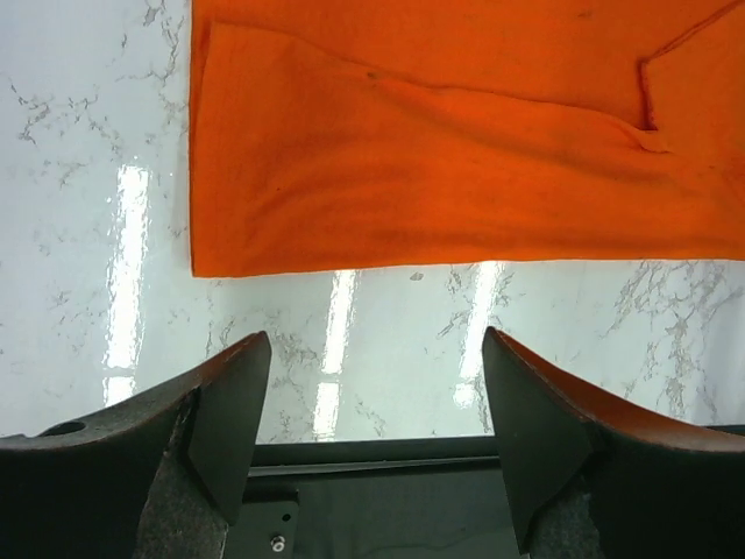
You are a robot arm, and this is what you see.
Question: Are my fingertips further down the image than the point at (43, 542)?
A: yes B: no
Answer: B

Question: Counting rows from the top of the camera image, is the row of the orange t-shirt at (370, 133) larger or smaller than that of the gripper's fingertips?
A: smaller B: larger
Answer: A

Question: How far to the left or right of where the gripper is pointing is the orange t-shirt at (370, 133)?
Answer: left 0.4 cm

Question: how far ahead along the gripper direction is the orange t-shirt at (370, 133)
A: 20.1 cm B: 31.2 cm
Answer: A

